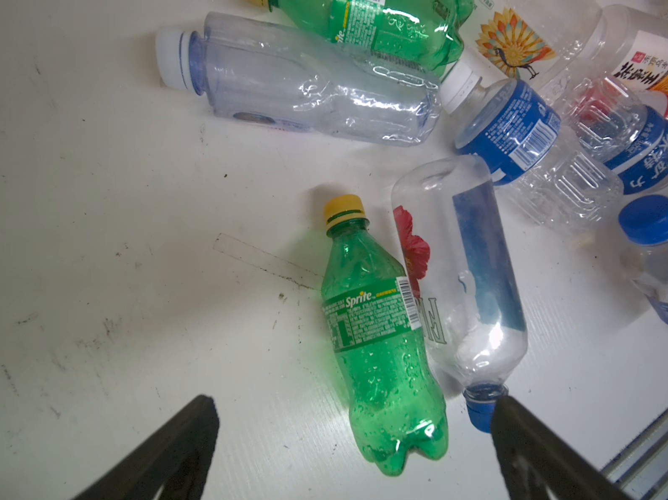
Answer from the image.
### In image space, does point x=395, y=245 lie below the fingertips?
No.

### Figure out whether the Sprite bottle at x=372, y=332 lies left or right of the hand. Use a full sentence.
With the gripper as reference, the Sprite bottle at x=372, y=332 sits to the right.

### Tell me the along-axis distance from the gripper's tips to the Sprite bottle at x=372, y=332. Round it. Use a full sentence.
Counting only the direction the gripper points, the Sprite bottle at x=372, y=332 is ahead of the jaw tips by 6 cm.

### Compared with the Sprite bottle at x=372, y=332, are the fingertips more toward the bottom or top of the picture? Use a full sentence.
The fingertips are nearer the bottom of the picture than the Sprite bottle at x=372, y=332.

